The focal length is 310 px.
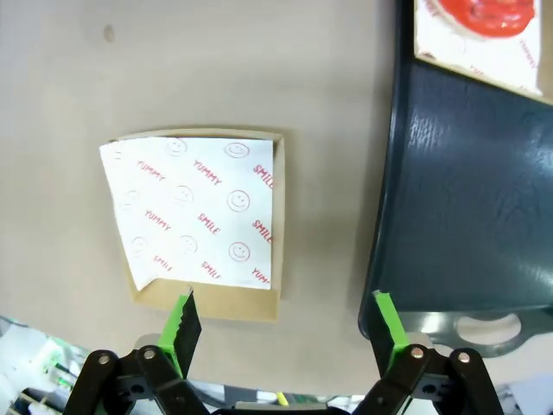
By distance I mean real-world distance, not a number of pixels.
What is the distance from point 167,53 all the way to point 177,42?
0.038ft

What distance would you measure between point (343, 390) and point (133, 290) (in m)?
0.242

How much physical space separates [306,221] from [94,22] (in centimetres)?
25.4

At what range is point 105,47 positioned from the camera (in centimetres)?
21.0

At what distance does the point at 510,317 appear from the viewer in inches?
9.76

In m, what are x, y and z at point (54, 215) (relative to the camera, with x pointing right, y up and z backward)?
(-0.233, 0.000, -0.267)

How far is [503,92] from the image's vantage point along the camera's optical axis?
0.186 metres

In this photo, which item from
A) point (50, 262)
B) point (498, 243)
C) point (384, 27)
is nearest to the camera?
point (384, 27)

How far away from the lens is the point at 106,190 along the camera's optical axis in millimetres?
251

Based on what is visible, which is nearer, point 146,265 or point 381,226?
point 381,226

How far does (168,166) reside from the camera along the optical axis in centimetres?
22.4

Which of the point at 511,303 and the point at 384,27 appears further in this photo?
the point at 511,303

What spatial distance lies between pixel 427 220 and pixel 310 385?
0.692 ft

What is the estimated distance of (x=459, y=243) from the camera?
230 mm

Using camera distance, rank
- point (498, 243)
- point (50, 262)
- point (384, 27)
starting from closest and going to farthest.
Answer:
point (384, 27) → point (498, 243) → point (50, 262)

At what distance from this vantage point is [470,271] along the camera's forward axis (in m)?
0.238

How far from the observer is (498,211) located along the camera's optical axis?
0.217 metres

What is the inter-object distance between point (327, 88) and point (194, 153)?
10.6cm

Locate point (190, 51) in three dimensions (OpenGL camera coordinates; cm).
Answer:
(-6.6, 12.4, -20.8)

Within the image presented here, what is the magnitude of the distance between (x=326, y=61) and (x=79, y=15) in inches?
8.93

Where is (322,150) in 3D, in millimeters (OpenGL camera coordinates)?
(33, 47, -223)

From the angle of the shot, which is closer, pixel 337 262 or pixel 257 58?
pixel 257 58

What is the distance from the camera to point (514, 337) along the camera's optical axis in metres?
0.238
